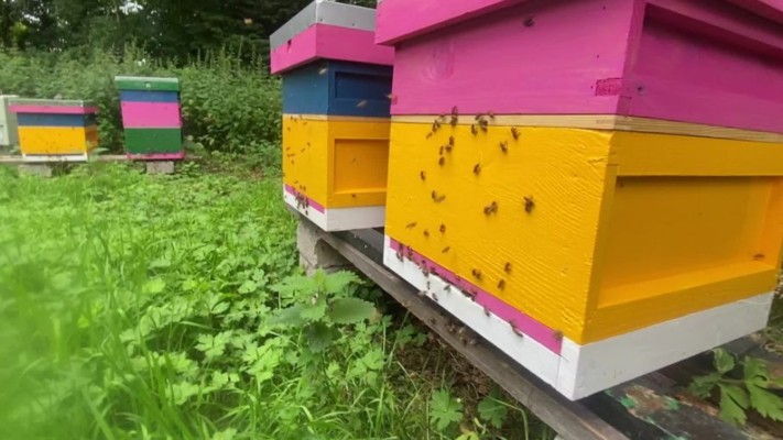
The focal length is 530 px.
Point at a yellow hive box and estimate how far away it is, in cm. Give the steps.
Position in the image: (336, 169)
Edges: (312, 114), (363, 228)
Apparent size = sqrt((363 - 312)**2 + (228 - 114)**2) = 125 px
Physical size ~ 30.5 cm
Distance = focal length * physical size / apparent size = 530 * 30.5 / 125 = 129.3 cm
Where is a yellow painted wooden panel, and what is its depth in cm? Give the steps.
Position in the image: (510, 228)
Edges: (391, 151), (591, 256)
Apparent size = sqrt((591 - 391)**2 + (256 - 151)**2) = 226 px
Physical size ~ 31.1 cm
Distance = focal length * physical size / apparent size = 530 * 31.1 / 226 = 72.9 cm
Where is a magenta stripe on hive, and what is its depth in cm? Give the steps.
Position in the image: (492, 304)
Edges: (389, 238), (561, 348)
Apparent size = sqrt((561 - 389)**2 + (348 - 238)**2) = 204 px
Physical size ~ 28.3 cm
Distance = focal length * physical size / apparent size = 530 * 28.3 / 204 = 73.5 cm
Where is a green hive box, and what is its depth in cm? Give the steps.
Position in the image: (151, 117)
Edges: (141, 77), (161, 158)
Apparent size = sqrt((161 - 141)**2 + (158 - 77)**2) = 83 px
Physical size ~ 52.6 cm
Distance = focal length * physical size / apparent size = 530 * 52.6 / 83 = 335.9 cm
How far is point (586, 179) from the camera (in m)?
0.61
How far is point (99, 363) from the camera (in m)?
0.95
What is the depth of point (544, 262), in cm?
67.5
